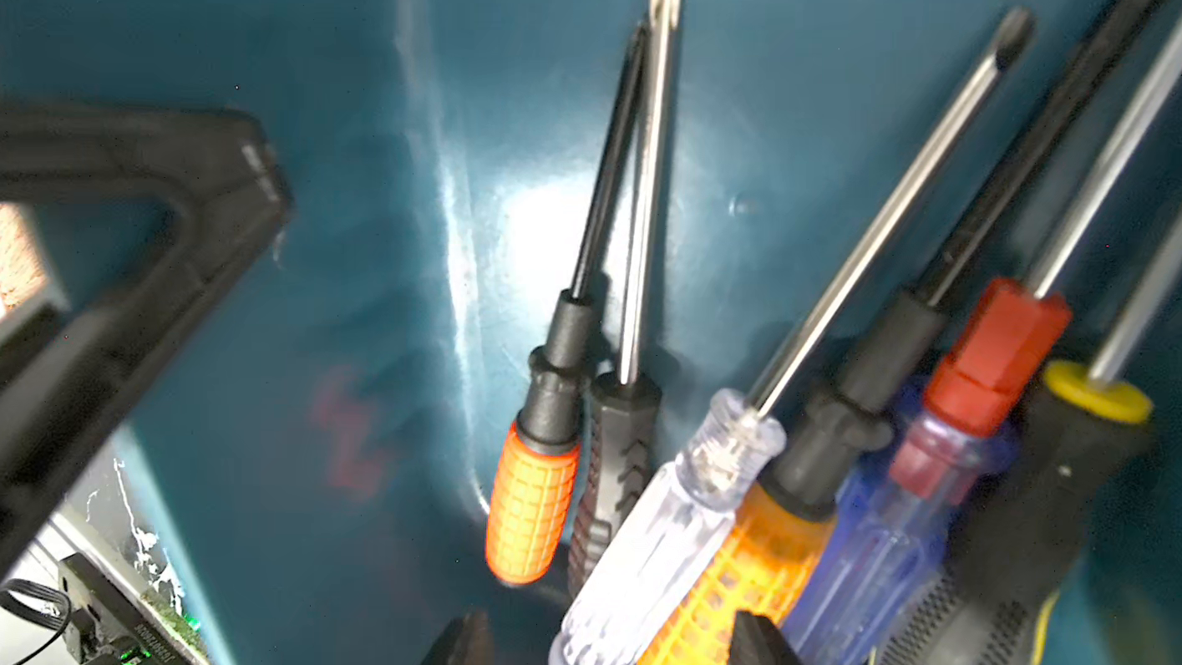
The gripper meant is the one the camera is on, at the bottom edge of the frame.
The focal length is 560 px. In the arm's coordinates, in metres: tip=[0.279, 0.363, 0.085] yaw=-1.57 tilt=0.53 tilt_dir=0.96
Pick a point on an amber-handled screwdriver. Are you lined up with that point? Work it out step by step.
Amber-handled screwdriver: pixel (753, 572)
Going straight down, the gripper lands at: (661, 577)
Error right in the picture ~ 0.018 m
Error up in the picture ~ 0.003 m
Picture right, in the arm's axes = (cos(yaw), sin(yaw)) = (cos(-1.57), sin(-1.57)) = (0.001, -1.000)
Picture up, in the arm's axes = (-sin(yaw), cos(yaw)) = (1.000, 0.001)
Move = error right * picture right + error up * picture up = 0.018 * (0.001, -1.000) + 0.003 * (1.000, 0.001) = (0.003, -0.018) m
Goal = tip + move = (0.279, 0.363) + (0.003, -0.018) = (0.282, 0.345) m
Distance to move = sqrt(0.003**2 + (-0.018)**2) = 0.018 m
Lined up (within 0.02 m)? 0.018 < 0.02, so yes
